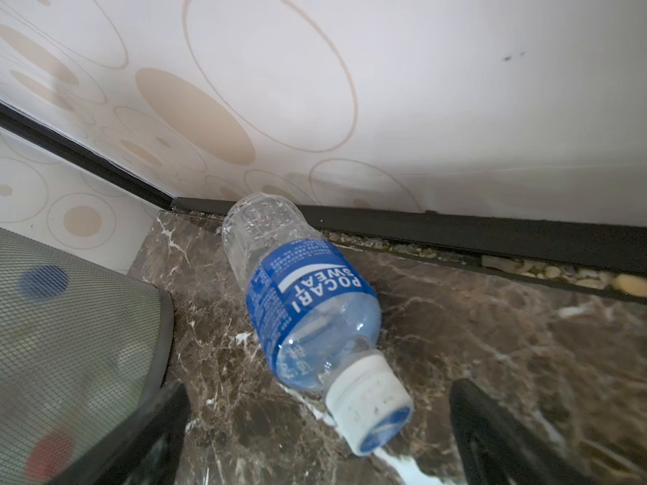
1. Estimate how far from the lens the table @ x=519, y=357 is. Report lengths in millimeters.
115 mm
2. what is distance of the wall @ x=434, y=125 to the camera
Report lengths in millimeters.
131 mm
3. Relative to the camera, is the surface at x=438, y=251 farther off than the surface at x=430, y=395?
yes
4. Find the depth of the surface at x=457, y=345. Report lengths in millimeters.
131 mm
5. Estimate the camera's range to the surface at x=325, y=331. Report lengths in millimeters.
119 mm
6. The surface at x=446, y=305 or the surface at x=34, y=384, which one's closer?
the surface at x=446, y=305
